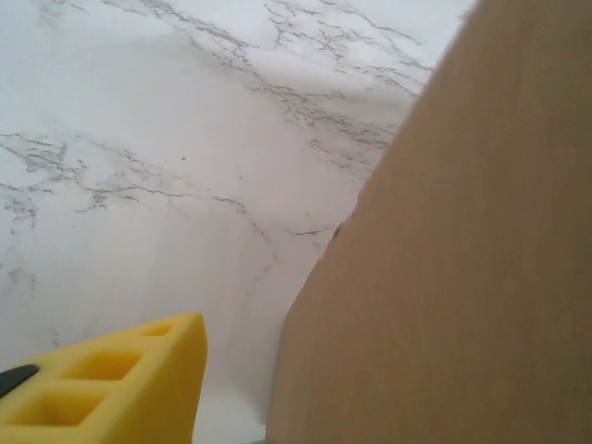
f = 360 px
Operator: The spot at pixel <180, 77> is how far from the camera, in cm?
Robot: approximately 21.0 cm
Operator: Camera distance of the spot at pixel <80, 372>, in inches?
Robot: approximately 2.6 in
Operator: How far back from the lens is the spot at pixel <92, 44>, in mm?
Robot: approximately 210 mm
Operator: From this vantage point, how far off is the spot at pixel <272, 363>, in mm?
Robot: approximately 160 mm
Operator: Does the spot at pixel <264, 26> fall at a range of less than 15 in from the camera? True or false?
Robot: true
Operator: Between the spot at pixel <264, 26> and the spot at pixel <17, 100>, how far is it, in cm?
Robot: approximately 14.9 cm
